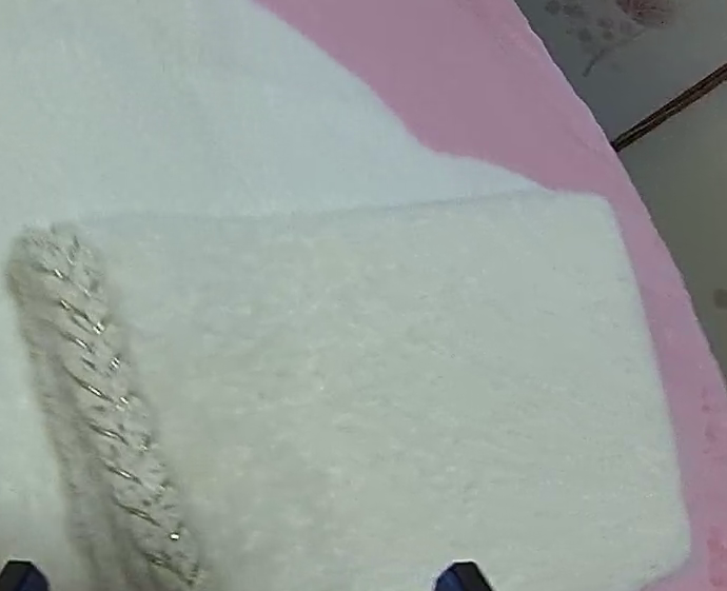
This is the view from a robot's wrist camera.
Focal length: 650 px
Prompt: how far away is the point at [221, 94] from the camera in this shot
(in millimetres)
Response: 226

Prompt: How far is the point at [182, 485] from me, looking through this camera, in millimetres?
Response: 129

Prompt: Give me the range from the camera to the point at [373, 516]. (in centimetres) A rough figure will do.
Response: 16

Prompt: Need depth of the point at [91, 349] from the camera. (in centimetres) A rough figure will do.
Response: 13

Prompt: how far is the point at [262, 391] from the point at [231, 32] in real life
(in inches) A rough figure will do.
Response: 7

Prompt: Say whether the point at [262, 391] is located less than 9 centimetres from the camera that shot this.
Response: No

